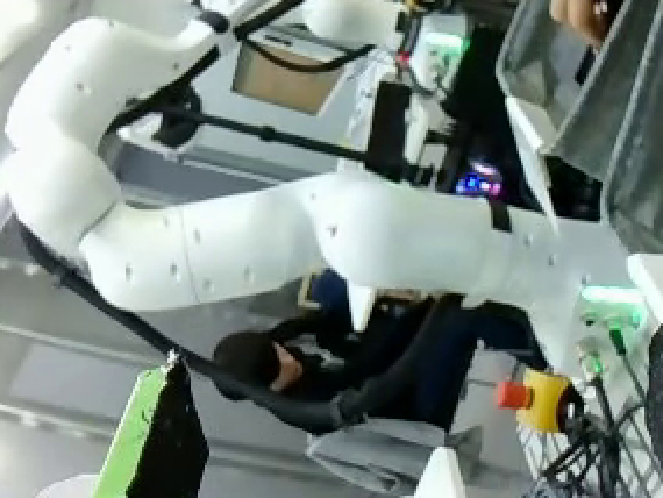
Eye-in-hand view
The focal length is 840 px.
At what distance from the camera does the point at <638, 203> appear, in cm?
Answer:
It's 61.2 centimetres away.
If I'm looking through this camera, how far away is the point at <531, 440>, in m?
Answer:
Estimated at 1.144 metres.
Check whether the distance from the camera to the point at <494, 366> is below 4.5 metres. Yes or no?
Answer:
Yes.
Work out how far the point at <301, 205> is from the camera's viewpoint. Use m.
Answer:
Close to 0.909 metres.
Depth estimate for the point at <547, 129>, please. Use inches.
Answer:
I'd estimate 30.4 inches.
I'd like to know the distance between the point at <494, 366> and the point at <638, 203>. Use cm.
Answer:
I get 228.2 centimetres.
